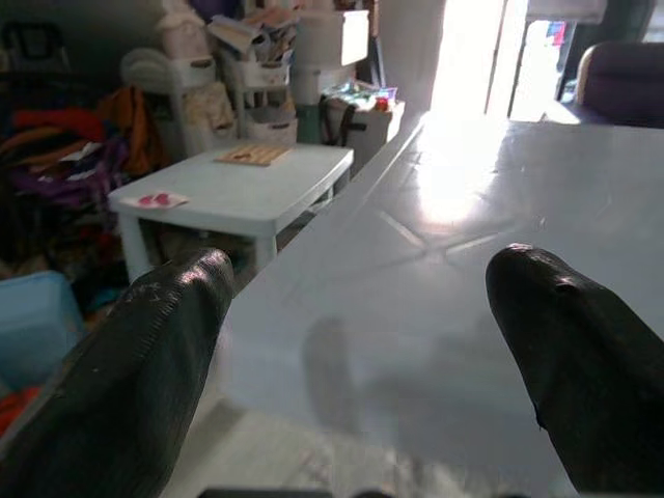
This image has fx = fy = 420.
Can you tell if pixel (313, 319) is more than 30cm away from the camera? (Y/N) N
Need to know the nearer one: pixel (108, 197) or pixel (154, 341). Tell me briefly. Pretty sure it's pixel (154, 341).
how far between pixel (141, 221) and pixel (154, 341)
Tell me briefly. My estimate is 117.9cm.
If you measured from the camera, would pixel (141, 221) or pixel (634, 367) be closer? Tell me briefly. That's pixel (634, 367).
